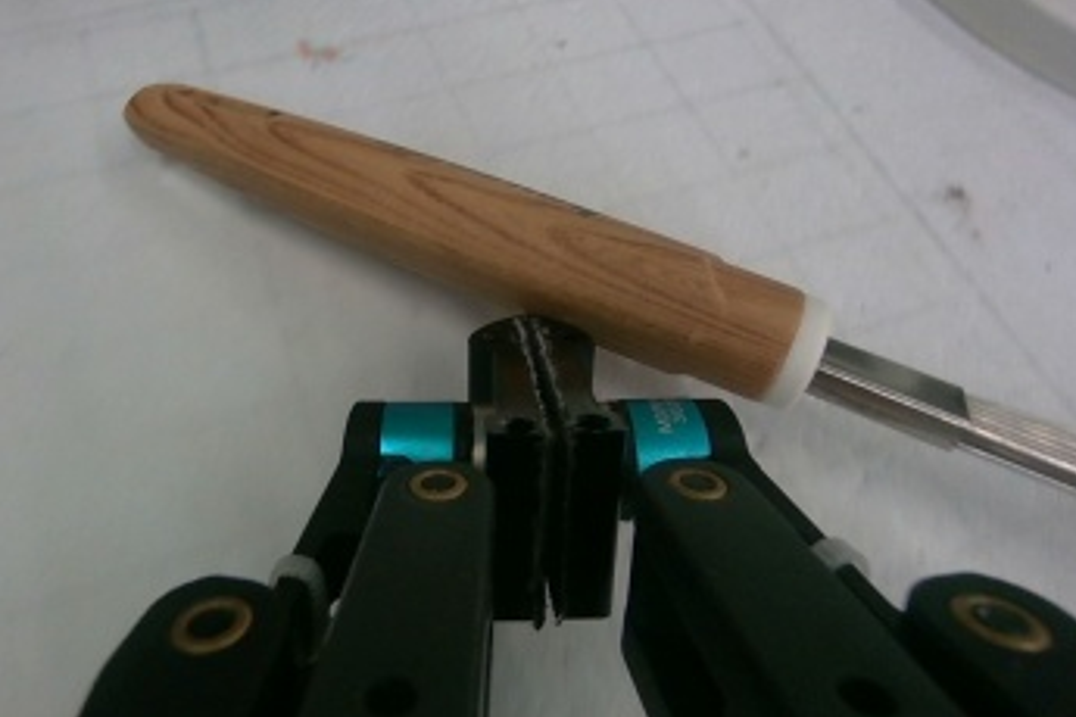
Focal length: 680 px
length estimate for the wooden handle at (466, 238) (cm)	13.2
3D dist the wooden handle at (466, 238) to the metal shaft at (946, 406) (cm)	8.1
